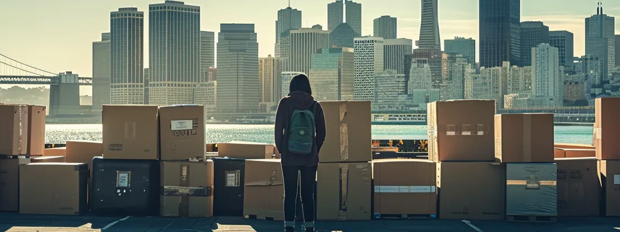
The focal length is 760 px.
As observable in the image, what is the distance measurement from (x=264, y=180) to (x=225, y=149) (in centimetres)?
107

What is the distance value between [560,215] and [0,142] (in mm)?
6987

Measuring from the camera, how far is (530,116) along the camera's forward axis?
29.3 ft

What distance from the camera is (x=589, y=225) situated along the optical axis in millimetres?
8601

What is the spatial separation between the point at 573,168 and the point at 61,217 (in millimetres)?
6260

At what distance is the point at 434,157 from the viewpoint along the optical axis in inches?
368

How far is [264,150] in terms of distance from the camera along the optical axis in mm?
9581

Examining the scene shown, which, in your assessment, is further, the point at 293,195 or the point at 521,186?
the point at 521,186

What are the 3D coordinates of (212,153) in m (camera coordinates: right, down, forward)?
(-1.33, 0.52, 10.43)

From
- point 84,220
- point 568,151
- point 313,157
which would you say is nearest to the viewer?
point 313,157

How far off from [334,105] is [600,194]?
141 inches

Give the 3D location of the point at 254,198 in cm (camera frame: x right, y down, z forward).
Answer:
(-65, 97, 890)

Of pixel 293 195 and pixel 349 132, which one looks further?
pixel 349 132

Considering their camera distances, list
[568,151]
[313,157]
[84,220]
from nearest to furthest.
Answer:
1. [313,157]
2. [84,220]
3. [568,151]

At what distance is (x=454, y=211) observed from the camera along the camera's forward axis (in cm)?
906

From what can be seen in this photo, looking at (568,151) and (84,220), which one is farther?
(568,151)

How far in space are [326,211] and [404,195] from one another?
0.97 metres

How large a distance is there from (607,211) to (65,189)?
665 cm

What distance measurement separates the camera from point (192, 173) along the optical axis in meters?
9.12

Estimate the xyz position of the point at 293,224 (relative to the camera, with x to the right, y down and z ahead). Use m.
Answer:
(-0.15, 1.01, 7.05)

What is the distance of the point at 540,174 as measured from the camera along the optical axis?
888 centimetres

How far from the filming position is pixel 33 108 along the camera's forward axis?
9866mm

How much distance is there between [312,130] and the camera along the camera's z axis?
713 centimetres
